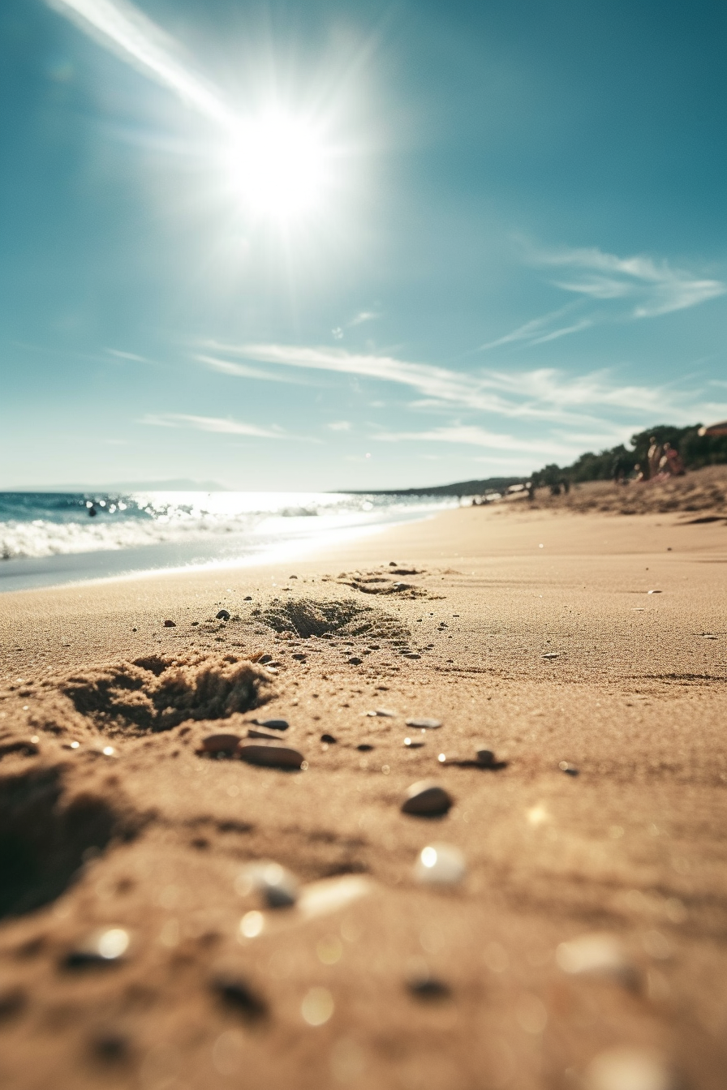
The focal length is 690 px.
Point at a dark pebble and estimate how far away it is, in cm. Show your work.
Location: (270, 756)
Opposite edges: (238, 751), (303, 760)
Size in the image = sqrt((303 - 238)**2 + (760 - 751)**2) = 66 px
True size ~ 3.4 cm
Distance = focal length * true size / size in the image = 690 * 3.4 / 66 = 35.5 cm
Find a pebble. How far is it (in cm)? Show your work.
Location: (596, 959)
Opposite edges: (556, 950), (634, 968)
Size in the image = sqrt((634 - 556)**2 + (968 - 950)**2) = 80 px
True size ~ 2.6 cm
Distance = focal length * true size / size in the image = 690 * 2.6 / 80 = 22.4 cm
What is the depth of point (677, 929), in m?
0.235
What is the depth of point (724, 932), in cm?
23.5
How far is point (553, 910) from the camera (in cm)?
24.3
